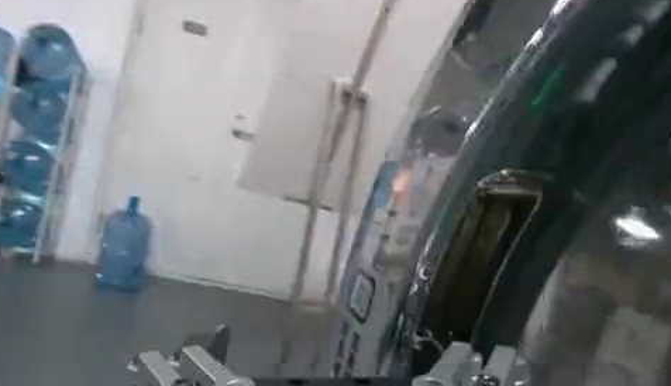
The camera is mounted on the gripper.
Along the camera's viewing axis, the point at (308, 96) is 1.42 m out.
The distance between the lens and the point at (240, 365) is 1.72 m.
The distance between the lens and the point at (374, 147) is 1.56 m.
The z-distance from the camera to the point at (315, 113) is 1.45 m.
In camera coordinates, the point at (410, 41) has a depth of 1.53 m.
Straight-line distance, the point at (308, 96) to the point at (343, 99): 0.12 m.
Along the camera's viewing axis, the point at (434, 42) is 1.56 m out.
